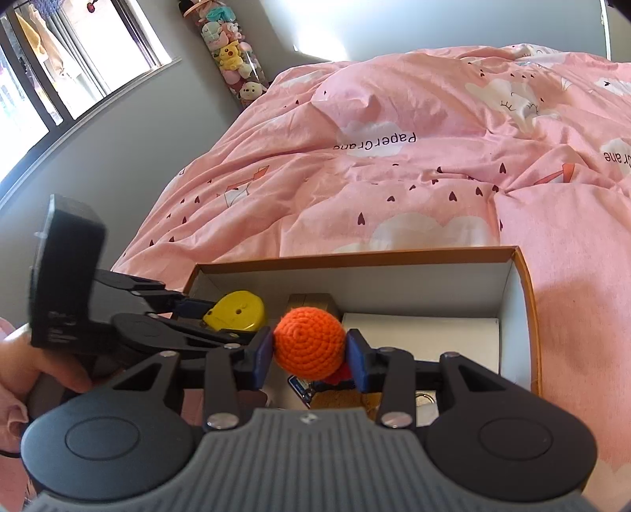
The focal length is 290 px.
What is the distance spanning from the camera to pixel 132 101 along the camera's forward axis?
1.236m

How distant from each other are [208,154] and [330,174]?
0.365m

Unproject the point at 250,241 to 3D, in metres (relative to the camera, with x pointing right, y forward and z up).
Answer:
(-0.090, 0.406, 0.020)

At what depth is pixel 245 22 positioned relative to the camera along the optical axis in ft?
5.126

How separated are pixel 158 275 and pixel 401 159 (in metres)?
0.416

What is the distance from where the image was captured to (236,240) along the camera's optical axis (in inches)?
16.37

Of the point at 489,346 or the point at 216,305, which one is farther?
the point at 216,305

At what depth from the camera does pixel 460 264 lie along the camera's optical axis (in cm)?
20.4

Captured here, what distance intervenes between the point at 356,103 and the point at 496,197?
0.336 m

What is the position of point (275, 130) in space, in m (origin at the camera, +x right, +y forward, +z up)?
(-0.087, 0.603, 0.274)

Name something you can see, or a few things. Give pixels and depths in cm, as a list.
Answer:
- open orange box (529,315): 15.3 cm
- flat white box (418,335): 25.3 cm
- pink bed (395,177): 41.8 cm
- orange crocheted ball (310,343): 12.9 cm

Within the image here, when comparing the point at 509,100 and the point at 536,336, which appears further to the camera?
the point at 509,100

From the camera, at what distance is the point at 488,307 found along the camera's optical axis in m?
0.238

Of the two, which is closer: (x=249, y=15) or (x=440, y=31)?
(x=440, y=31)

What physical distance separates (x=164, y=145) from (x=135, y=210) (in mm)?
421

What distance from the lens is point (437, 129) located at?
47.0cm

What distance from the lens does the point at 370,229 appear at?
0.348m

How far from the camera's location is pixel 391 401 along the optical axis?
0.212 ft
